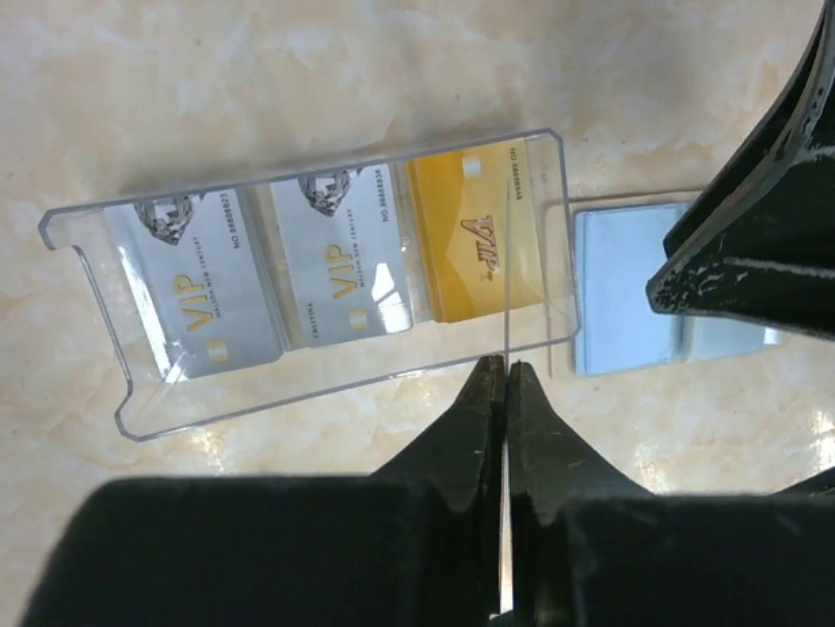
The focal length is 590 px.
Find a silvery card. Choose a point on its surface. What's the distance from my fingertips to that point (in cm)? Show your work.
Where the fingertips would meet: pixel (504, 377), depth ≈ 14.9 cm
Silvery card: pixel (185, 236), depth ≈ 26.5 cm
Ahead = object depth − fingertip depth = 26.5 − 14.9 = 11.6 cm
Right of the fingertips ≈ -14.5 cm
Down from the fingertips ≈ -4.9 cm
Distance = √(ahead² + right² + down²) = √(11.6² + (-14.5)² + (-4.9)²) = 19.2 cm
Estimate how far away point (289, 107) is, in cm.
26.9
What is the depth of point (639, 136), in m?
0.315
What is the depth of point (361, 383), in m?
0.316
